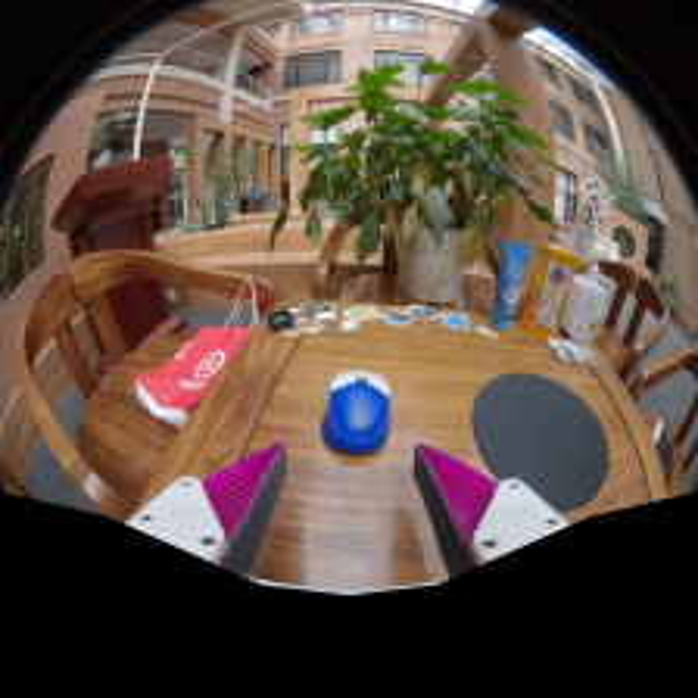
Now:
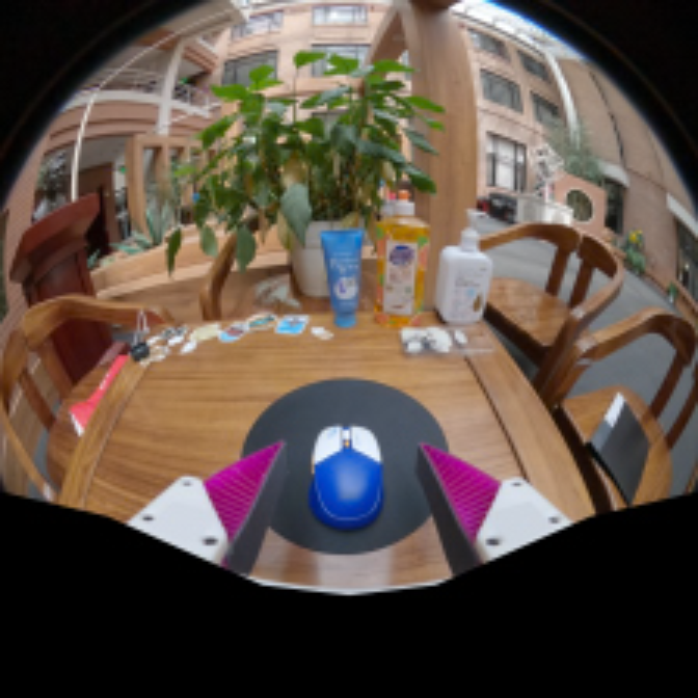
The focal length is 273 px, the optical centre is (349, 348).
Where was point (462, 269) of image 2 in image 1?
[590, 296]
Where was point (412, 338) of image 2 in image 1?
[558, 346]
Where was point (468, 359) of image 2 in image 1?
[593, 369]
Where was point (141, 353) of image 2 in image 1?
[283, 323]
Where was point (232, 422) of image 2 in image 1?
[449, 404]
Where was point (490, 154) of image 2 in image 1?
hidden
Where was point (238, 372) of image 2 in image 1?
[428, 357]
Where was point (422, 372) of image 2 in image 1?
[571, 375]
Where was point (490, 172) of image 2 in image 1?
hidden
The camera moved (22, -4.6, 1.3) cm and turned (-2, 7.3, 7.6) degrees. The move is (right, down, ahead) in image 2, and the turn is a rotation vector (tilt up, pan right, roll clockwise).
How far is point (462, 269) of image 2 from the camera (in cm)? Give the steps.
Same point in image 1: (590, 296)
Lens distortion: too large to triangulate
Estimated depth ≈ 39.5 cm
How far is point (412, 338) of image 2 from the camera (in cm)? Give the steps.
Same point in image 1: (558, 346)
Lens distortion: too large to triangulate
Estimated depth ≈ 40.8 cm
